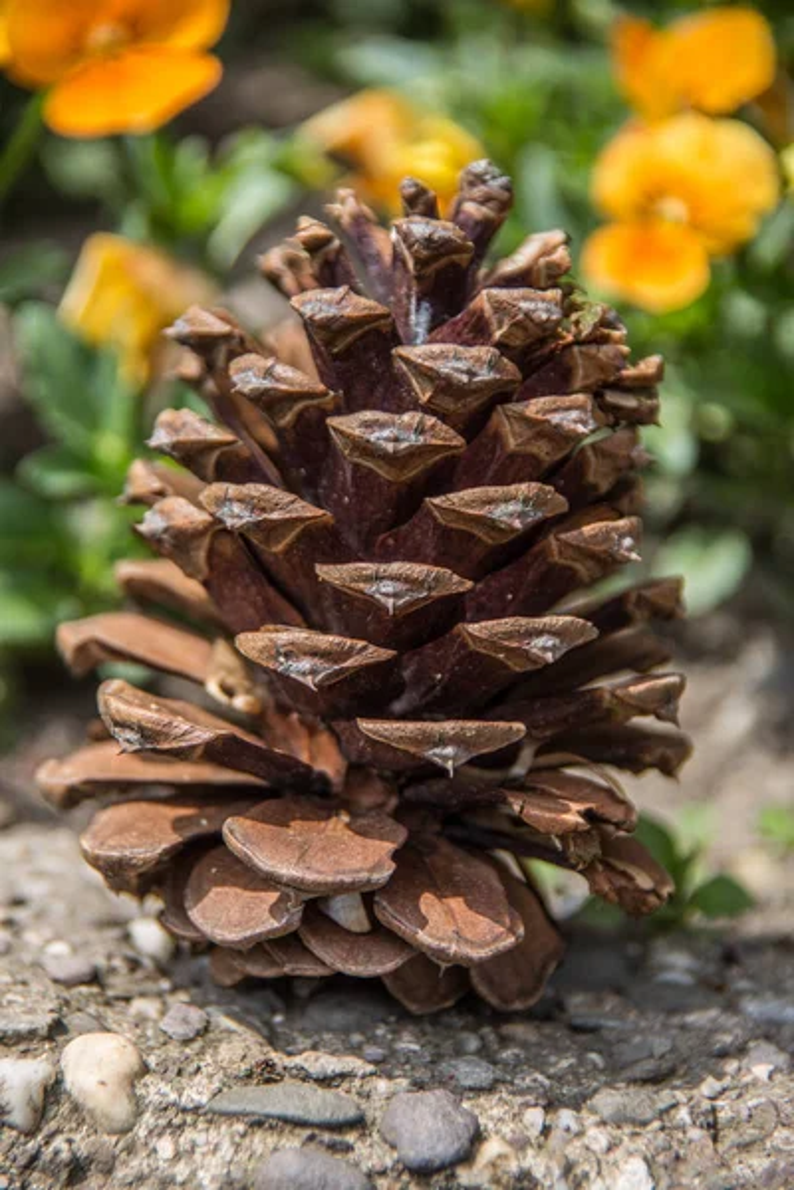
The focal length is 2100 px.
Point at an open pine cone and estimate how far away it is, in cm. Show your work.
Pixel: (386, 615)
Edge pixels: (326, 972), (475, 163)
Size in the image = √((475 - 326)² + (972 - 163)²) = 823 px
True size ≈ 10.7 cm
Distance from the camera = focal length · true size / size in the image = 2100 · 10.7 / 823 = 27.3 cm
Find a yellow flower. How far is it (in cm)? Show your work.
Pixel: (675, 205)
Edge pixels: (602, 288), (747, 125)
Size in the image = √((747 - 602)² + (288 - 125)²) = 218 px
True size ≈ 4.2 cm
Distance from the camera = focal length · true size / size in the image = 2100 · 4.2 / 218 = 40.5 cm
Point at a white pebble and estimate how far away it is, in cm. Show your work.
Pixel: (104, 1077)
Edge pixels: (88, 1034), (122, 1131)
Size in the image = √((122 - 88)² + (1131 - 1034)²) = 103 px
True size ≈ 1.2 cm
Distance from the camera = focal length · true size / size in the image = 2100 · 1.2 / 103 = 24.5 cm
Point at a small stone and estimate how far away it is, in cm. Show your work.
Pixel: (290, 1105)
Edge pixels: (211, 1099), (362, 1111)
Size in the image = √((362 - 211)² + (1111 - 1099)²) = 151 px
True size ≈ 1.8 cm
Distance from the camera = focal length · true size / size in the image = 2100 · 1.8 / 151 = 25.0 cm
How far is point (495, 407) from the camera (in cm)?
26.8
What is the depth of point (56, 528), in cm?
41.2
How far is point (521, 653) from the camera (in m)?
0.260
